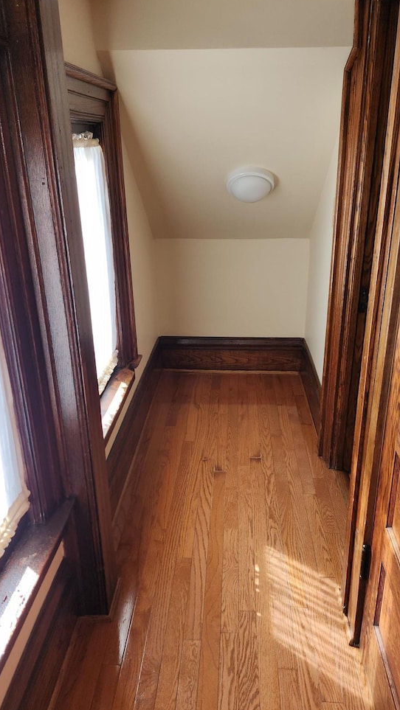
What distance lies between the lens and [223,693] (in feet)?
4.80

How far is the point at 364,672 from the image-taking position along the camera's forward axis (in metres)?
1.51

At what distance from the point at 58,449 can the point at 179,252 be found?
2030 millimetres

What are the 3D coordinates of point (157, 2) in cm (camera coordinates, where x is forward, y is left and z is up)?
(200, 15, 125)

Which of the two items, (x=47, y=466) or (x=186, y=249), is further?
(x=186, y=249)

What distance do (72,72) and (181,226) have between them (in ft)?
4.96

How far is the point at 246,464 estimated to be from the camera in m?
2.49

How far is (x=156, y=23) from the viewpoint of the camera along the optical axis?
202 centimetres

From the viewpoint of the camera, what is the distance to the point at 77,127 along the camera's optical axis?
6.25 feet

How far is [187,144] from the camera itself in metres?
2.53

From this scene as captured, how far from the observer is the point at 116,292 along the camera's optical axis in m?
2.42

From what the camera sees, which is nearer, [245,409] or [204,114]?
[204,114]

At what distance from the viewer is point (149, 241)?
10.5ft

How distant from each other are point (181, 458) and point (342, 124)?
1562 millimetres

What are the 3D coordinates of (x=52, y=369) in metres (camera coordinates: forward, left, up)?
(1.43, 0.38, -0.04)

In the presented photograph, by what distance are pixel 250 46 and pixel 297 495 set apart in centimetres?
174

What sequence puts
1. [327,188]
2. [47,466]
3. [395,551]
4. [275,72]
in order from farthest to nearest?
[327,188] > [275,72] > [47,466] > [395,551]

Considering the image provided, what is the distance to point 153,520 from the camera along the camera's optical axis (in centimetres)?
214

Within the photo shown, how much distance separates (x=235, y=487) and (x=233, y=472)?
11 cm

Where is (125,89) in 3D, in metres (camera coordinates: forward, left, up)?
(2.23, 0.30, 1.05)

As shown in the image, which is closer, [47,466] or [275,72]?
[47,466]

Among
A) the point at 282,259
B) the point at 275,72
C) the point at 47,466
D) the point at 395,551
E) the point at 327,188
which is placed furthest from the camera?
the point at 282,259

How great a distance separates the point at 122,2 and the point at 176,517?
1.90m
